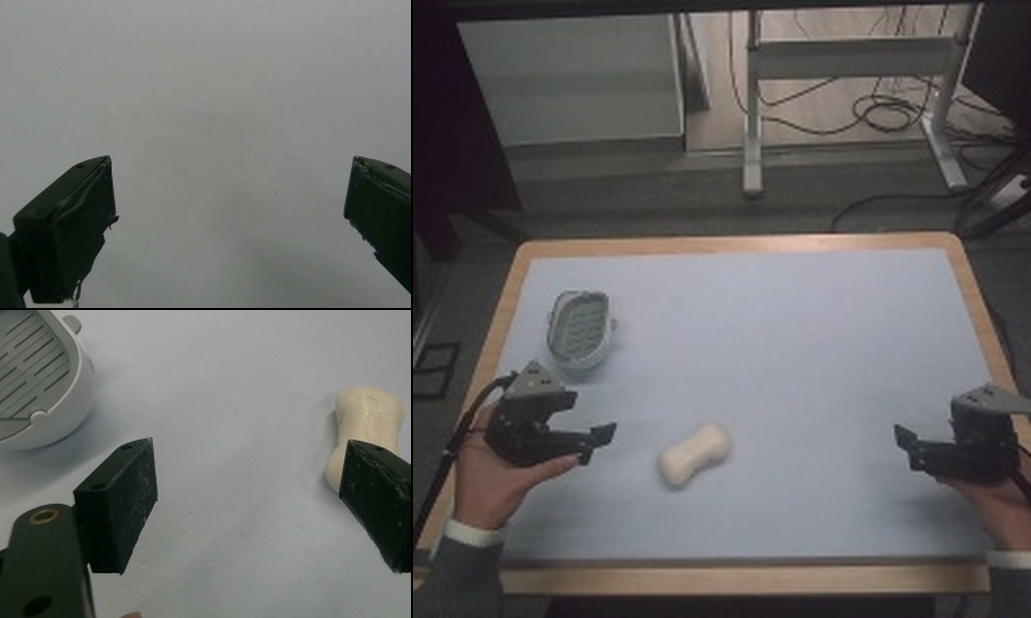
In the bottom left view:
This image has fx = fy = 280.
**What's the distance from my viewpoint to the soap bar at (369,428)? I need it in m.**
0.180 meters

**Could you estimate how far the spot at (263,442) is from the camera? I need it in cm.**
21.2 centimeters

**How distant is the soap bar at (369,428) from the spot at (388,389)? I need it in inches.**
3.5 inches

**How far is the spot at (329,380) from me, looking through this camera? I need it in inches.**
9.5 inches

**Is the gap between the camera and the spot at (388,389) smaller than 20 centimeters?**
nope

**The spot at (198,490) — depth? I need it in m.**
0.195 meters

